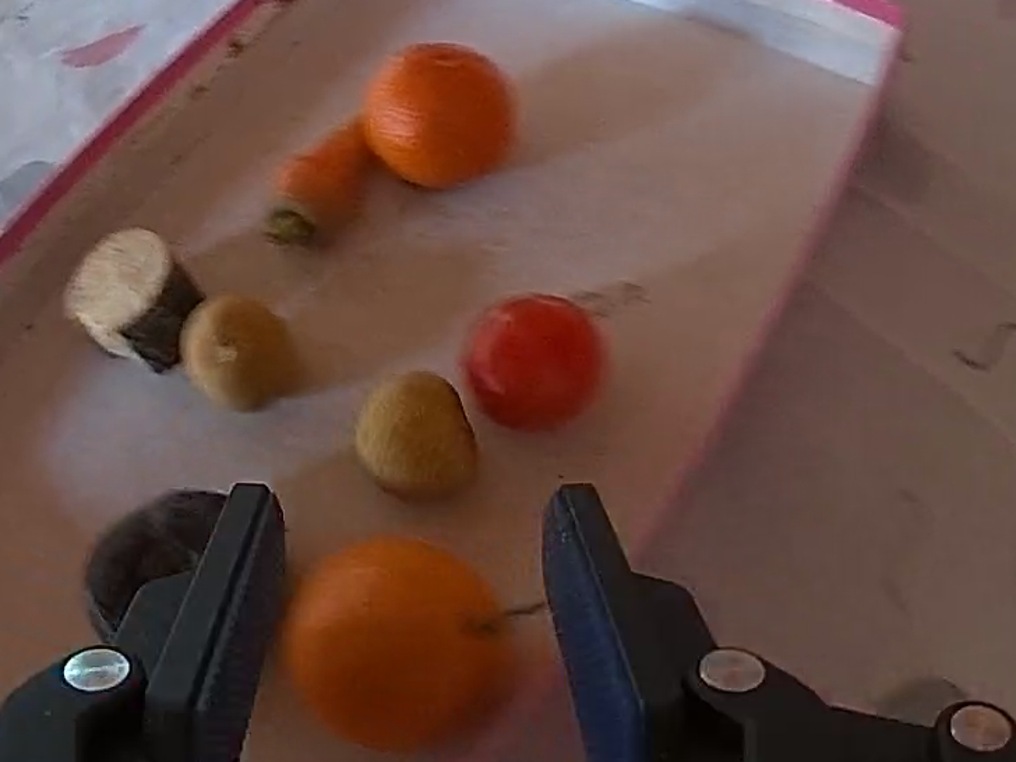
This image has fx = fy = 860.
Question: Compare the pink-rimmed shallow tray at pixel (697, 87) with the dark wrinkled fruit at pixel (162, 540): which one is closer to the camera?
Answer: the dark wrinkled fruit

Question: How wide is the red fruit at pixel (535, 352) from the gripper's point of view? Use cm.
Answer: 3.0 cm

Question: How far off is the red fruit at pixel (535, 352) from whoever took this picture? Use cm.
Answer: 17.9 cm

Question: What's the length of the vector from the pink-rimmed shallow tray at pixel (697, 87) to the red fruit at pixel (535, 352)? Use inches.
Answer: 4.3 in

